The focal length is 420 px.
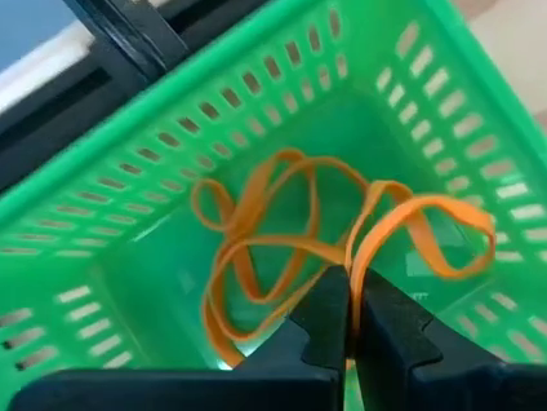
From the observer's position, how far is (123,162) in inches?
4.54

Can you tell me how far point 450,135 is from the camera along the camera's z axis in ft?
0.376

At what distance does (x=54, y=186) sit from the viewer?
4.26 inches

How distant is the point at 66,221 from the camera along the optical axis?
0.126 m

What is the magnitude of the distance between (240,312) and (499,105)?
0.349 feet

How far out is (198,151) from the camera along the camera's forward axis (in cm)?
13.4

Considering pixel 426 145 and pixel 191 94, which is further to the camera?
pixel 426 145

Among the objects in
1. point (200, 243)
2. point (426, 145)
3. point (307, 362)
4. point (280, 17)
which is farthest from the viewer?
point (200, 243)

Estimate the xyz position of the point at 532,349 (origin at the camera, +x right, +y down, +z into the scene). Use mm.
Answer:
(67, 37, 101)

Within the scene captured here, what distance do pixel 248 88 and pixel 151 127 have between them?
0.093ft

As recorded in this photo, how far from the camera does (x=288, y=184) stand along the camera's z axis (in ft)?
0.491

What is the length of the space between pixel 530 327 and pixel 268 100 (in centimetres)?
10.0

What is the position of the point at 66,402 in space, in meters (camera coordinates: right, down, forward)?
(-0.017, 0.017, 0.037)

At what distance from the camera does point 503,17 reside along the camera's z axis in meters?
0.143

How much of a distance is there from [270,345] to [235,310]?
0.089 metres

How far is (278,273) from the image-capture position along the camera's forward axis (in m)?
0.148

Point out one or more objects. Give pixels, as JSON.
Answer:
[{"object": "orange rubber band", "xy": [421, 229]}]

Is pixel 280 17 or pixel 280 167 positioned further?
pixel 280 167
